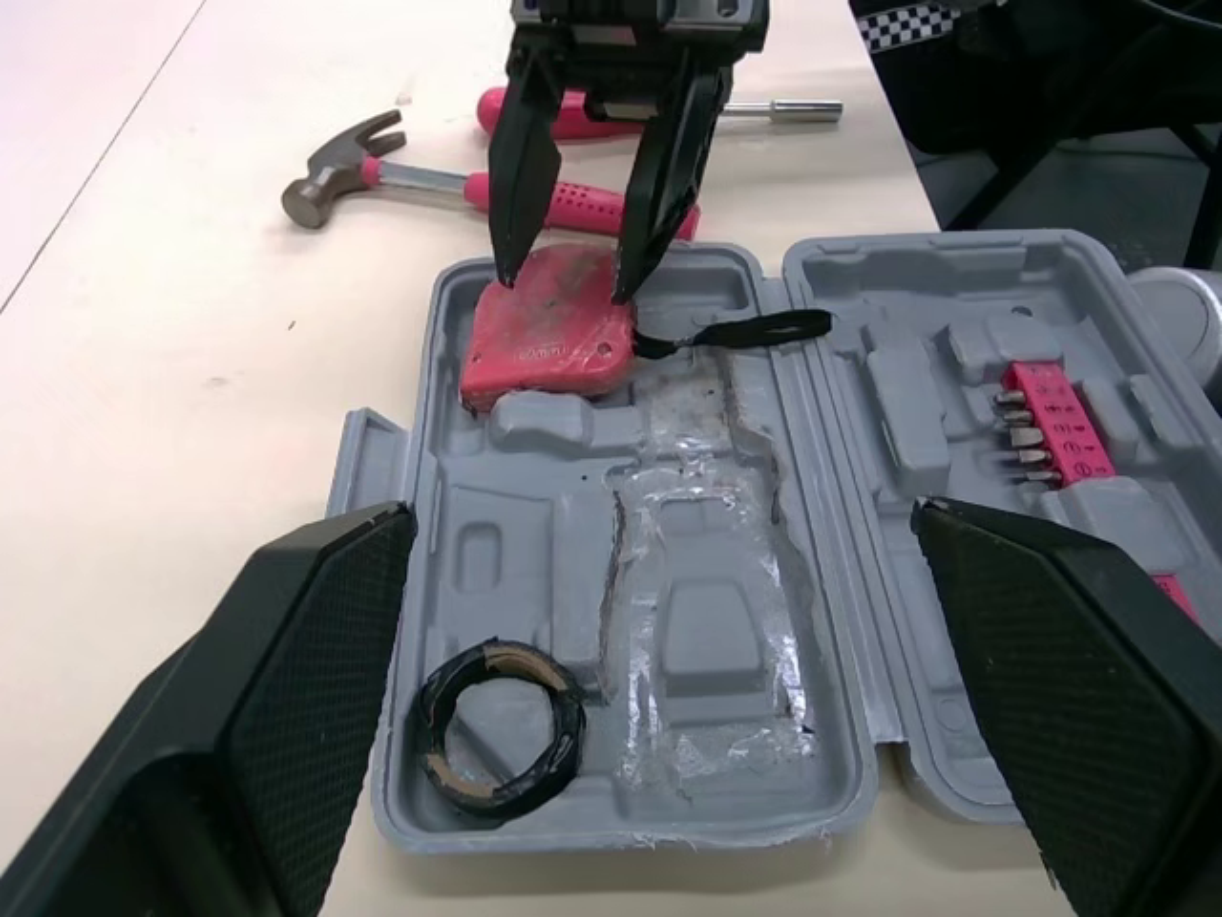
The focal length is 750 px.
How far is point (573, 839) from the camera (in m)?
0.174
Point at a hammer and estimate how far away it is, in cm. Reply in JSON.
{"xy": [346, 167], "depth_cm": 34.1}
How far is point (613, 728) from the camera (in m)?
0.197
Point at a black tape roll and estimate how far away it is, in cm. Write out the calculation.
Pixel: (489, 660)
Endpoints: (438, 789), (561, 667)
Apparent span = √((561 − 438)² + (789 − 667)²) = 173 px
Real span ≈ 4.2 cm
Distance = focal length × real span ÷ apparent span = 750 × 4.2 ÷ 173 = 18.2 cm
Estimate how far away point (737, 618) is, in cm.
21.2
